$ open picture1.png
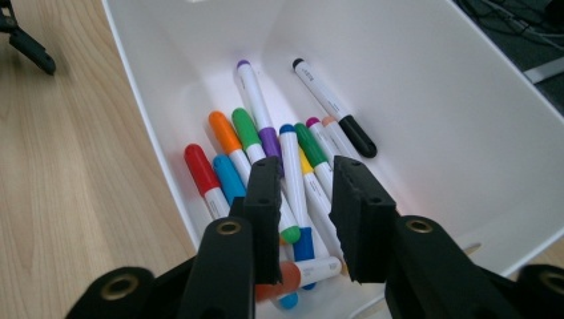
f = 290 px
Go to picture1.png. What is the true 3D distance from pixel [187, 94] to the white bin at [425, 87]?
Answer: 21.4 cm.
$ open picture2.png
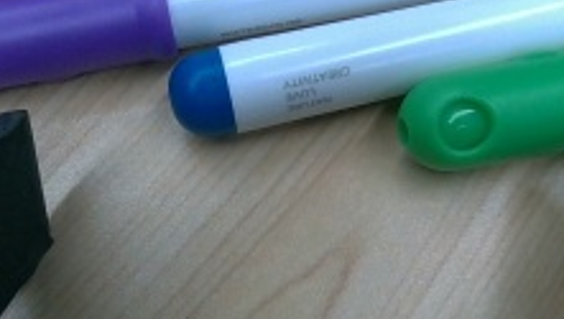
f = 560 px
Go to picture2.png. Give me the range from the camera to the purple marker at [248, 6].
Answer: 9.7 cm.
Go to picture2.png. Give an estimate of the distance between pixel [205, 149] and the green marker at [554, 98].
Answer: 6.0 cm.
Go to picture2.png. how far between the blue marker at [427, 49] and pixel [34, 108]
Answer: 7.3 cm.
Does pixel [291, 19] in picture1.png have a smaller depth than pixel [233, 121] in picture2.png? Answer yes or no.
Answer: No.
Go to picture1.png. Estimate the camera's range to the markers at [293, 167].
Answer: 24.6 cm.
